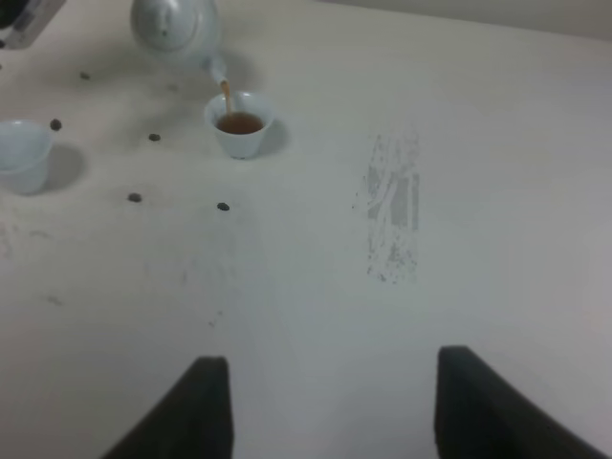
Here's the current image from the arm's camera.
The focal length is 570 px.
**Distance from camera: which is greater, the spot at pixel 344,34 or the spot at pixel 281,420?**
spot at pixel 344,34

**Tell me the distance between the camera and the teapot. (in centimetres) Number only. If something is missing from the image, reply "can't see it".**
43.6

